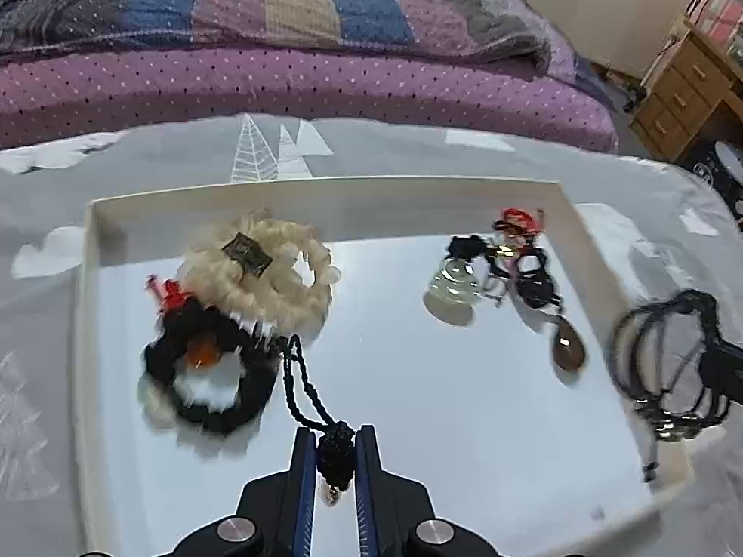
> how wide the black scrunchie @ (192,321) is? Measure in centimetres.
6.3
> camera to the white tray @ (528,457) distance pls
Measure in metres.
0.243
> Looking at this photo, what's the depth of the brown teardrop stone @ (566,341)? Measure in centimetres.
27.5
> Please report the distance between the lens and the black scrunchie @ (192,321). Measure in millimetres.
223
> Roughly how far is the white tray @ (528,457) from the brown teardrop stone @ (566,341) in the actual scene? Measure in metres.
0.082
